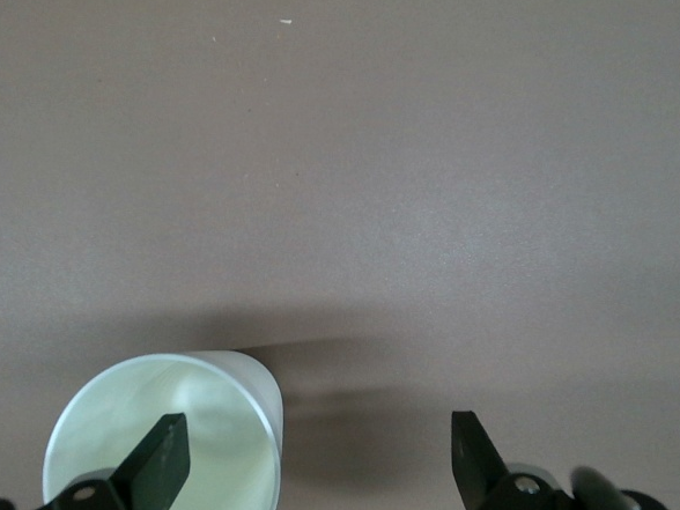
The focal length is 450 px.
Prompt: please estimate depth for the point at (318, 477)
(A) 0.218 metres (B) 0.119 metres
Response: A

Prompt: Need depth of the point at (511, 171) from the camera.
(A) 0.131 metres (B) 0.223 metres
Response: B

Prompt: Estimate how far the point at (137, 253) lies from the point at (422, 249) in the physical scene.
(A) 0.429 metres (B) 0.145 metres (C) 0.249 metres
Response: B

Prompt: Guess how far the point at (137, 253) is from the lens.
(A) 0.229 metres (B) 0.432 metres
Response: A

Prompt: Say how far the point at (318, 477) is from the point at (316, 81).
(A) 0.198 metres (B) 0.099 metres
Response: A

Prompt: Guess how far the point at (398, 257) is from the lens.
(A) 0.128 metres (B) 0.223 metres
Response: B

